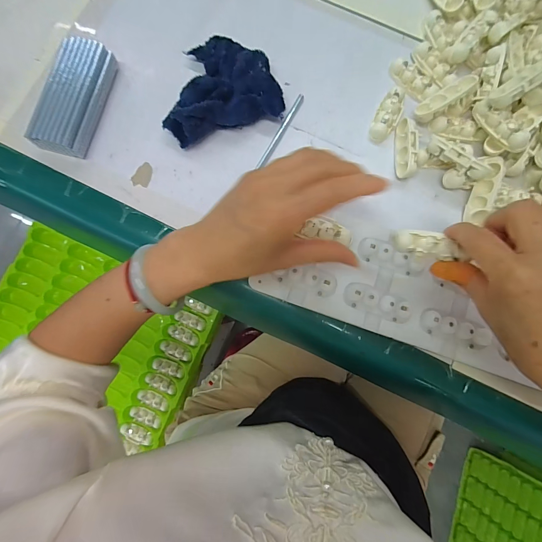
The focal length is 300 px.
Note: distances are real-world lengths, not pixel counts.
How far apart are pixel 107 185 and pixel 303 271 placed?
226mm

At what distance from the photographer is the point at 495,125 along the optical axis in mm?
300

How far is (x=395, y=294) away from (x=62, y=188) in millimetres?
357

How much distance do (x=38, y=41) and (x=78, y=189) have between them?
19.0 centimetres

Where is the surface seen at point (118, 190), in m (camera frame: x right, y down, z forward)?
(-0.161, -0.085, 0.322)

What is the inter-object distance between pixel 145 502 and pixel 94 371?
0.123 metres

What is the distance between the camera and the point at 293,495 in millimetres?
247

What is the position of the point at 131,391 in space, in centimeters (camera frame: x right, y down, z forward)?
(-25.0, 21.6, 54.5)

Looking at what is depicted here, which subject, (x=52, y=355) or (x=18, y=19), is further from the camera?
(x=18, y=19)

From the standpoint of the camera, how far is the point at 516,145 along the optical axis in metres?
0.292

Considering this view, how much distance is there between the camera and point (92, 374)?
0.892ft

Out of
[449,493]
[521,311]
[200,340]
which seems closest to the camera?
[521,311]

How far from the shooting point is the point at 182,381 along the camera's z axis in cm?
54.4

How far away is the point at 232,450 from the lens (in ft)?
0.869

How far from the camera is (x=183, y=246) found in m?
0.221

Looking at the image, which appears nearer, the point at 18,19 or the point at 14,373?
the point at 14,373

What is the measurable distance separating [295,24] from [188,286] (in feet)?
1.093

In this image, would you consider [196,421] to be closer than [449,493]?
Yes

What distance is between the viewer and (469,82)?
0.308m

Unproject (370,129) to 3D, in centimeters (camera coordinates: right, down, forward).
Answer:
(10.7, -15.2, 32.8)

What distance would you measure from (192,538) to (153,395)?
0.388 m

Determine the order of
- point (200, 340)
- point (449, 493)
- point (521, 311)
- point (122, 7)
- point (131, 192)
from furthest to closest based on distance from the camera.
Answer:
point (449, 493), point (200, 340), point (122, 7), point (131, 192), point (521, 311)

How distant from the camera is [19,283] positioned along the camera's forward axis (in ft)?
1.946
